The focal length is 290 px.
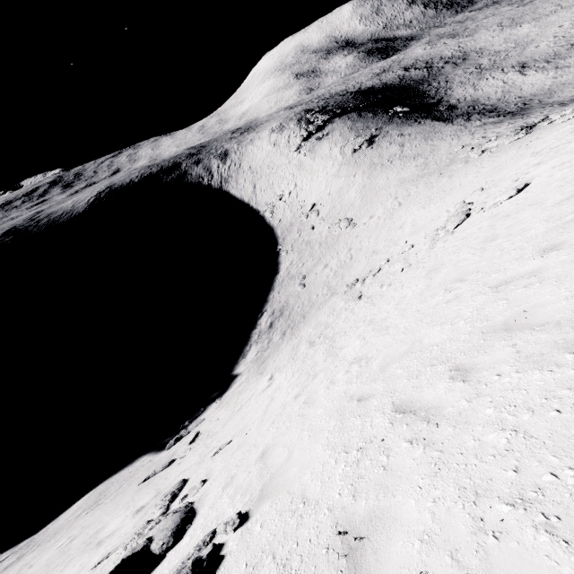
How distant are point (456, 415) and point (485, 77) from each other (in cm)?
7182

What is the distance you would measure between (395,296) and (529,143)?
16682mm

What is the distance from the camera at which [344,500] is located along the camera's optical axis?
4.00 m

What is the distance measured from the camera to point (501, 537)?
227 centimetres

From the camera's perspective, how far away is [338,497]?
4.17 metres

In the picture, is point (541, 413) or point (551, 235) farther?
point (551, 235)

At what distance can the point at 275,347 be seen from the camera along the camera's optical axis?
2378 cm

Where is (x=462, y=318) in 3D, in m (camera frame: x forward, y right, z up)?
(6.65, 4.06, -0.74)

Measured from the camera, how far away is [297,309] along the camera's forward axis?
1130 inches

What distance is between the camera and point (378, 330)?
11734 millimetres

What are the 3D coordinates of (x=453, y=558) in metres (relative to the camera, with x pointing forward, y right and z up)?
(2.39, 1.38, -2.26)

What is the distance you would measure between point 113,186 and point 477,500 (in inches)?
3283

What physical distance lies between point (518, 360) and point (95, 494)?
785 inches

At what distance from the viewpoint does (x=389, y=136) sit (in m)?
45.8

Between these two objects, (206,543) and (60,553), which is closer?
(206,543)

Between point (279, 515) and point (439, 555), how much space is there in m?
3.12

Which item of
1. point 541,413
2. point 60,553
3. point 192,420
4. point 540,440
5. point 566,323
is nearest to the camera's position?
point 540,440

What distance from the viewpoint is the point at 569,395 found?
2949 mm

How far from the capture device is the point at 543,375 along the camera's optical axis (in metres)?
3.42

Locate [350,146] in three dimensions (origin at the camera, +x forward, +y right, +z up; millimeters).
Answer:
(48750, 10740, 23842)

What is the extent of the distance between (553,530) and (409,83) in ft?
268

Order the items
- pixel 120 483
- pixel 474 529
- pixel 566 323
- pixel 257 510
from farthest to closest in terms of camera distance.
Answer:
1. pixel 120 483
2. pixel 257 510
3. pixel 566 323
4. pixel 474 529

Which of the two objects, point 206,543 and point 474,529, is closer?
point 474,529
